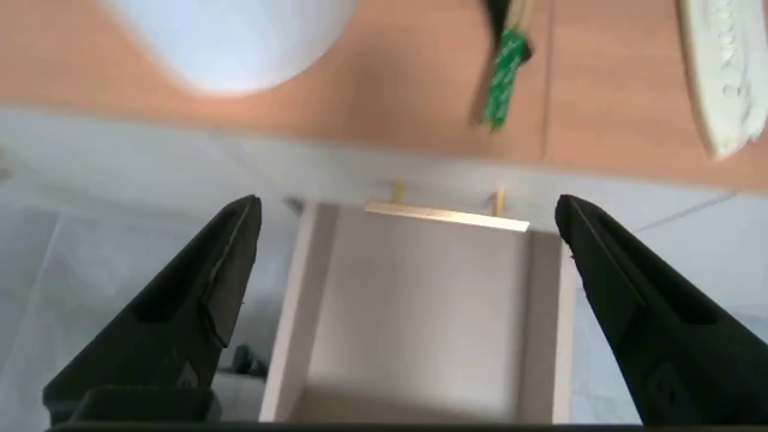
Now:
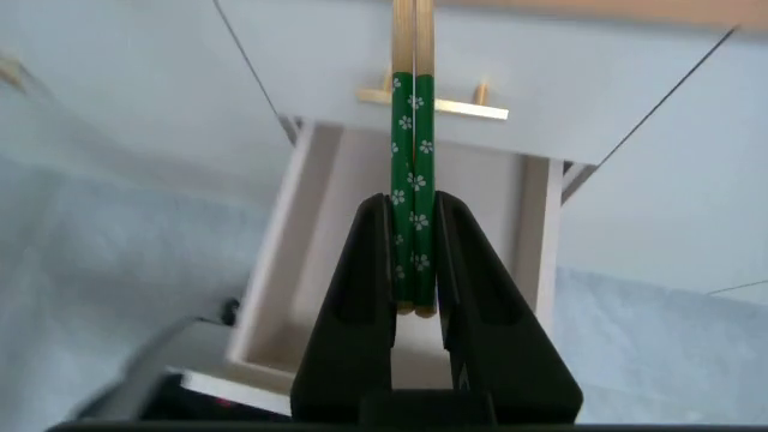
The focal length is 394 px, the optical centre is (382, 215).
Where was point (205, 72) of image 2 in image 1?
[203, 175]
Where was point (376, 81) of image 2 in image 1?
[387, 190]
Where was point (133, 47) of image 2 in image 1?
[124, 158]
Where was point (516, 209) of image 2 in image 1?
[526, 253]
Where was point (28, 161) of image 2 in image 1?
[17, 205]
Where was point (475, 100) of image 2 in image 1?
[493, 204]
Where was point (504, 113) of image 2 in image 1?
[524, 224]
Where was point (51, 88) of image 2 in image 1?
[37, 171]
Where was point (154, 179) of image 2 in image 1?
[151, 221]
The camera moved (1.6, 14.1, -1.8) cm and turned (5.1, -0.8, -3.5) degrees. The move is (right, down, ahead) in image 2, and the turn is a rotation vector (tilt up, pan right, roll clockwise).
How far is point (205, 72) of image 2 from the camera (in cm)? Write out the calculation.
In image 1: (203, 175)
Lens distortion: small
Corrected for the turn = (203, 175) rotated by (-5.1, 0.8, 3.5) degrees = (212, 200)
Parallax in y = 200 - 72 = 128 px
Pixels from centre = 200 - 215 = -15 px
Depth = (focal length · move down - pixels from centre · move ahead) / parallax = (394 · 14.1 - (-15) · (-1.8)) / 128 = (5555.4 - 27) / 128 = 5528.4 / 128 = 43.2 cm
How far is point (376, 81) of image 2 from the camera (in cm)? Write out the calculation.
In image 1: (387, 190)
Lens distortion: small
Corrected for the turn = (387, 190) rotated by (-5.1, 0.8, 3.5) degrees = (393, 226)
Parallax in y = 226 - 81 = 145 px
Pixels from centre = 226 - 215 = 11 px
Depth = (focal length · move down - pixels from centre · move ahead) / parallax = (394 · 14.1 - 11 · (-1.8)) / 145 = (5555.4 - (-19.8)) / 145 = 5575.2 / 145 = 38.4 cm
